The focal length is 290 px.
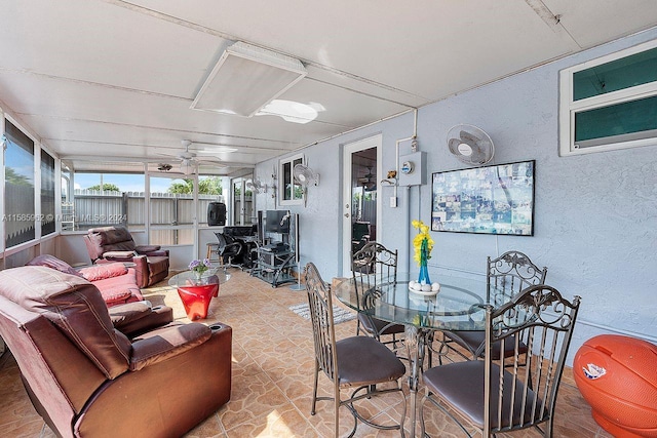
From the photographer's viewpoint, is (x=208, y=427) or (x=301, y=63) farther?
(x=301, y=63)

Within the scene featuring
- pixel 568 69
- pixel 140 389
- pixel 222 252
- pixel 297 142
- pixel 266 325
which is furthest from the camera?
pixel 222 252

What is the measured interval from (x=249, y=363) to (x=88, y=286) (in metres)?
1.55

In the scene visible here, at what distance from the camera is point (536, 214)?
241 centimetres

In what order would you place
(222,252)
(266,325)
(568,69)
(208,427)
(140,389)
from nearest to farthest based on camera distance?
(140,389) → (208,427) → (568,69) → (266,325) → (222,252)

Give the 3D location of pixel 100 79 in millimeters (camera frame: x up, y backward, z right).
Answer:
(1224, -2545, -2002)

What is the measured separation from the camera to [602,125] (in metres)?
2.09

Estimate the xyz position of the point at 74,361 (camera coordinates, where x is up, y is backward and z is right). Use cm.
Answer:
(-61, -124, -109)

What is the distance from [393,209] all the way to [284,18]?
2.43 m

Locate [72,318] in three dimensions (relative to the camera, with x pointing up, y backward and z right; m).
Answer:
(-0.42, -1.22, -1.07)

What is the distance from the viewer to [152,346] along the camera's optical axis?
1515mm

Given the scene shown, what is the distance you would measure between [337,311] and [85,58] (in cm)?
348

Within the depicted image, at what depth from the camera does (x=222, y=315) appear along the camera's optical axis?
3609mm

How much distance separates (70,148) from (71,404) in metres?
5.81

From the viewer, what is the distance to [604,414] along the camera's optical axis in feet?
5.41

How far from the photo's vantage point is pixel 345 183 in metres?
4.59

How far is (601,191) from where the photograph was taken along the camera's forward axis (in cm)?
210

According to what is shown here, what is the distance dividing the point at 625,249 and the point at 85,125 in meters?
5.88

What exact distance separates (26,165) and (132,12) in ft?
11.3

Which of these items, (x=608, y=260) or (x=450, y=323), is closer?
(x=450, y=323)

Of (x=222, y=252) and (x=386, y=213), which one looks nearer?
(x=386, y=213)

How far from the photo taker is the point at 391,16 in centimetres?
177

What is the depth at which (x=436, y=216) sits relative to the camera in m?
3.14
